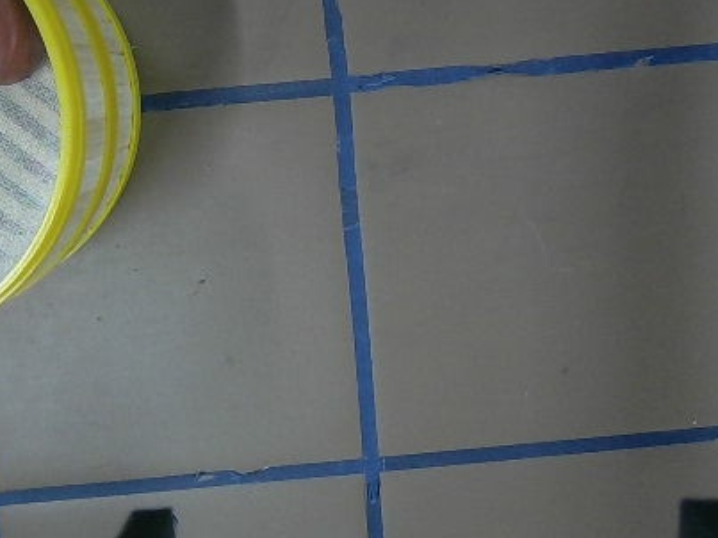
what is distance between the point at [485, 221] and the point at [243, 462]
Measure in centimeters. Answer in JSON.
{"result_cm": 21.5}
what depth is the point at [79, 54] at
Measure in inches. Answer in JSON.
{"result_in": 14.7}
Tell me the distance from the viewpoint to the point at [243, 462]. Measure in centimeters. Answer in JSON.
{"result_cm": 53.2}
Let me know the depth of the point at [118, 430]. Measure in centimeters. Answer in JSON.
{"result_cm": 52.6}
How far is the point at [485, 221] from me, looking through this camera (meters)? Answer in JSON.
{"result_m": 0.497}
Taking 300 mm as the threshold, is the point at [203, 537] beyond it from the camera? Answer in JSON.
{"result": true}
